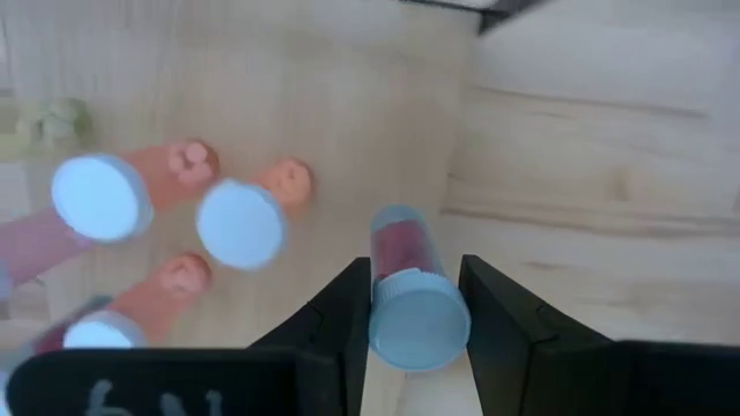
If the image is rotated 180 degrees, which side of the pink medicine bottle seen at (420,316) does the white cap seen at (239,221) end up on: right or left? right
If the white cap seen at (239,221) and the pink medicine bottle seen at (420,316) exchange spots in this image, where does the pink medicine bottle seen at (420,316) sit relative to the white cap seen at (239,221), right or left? left
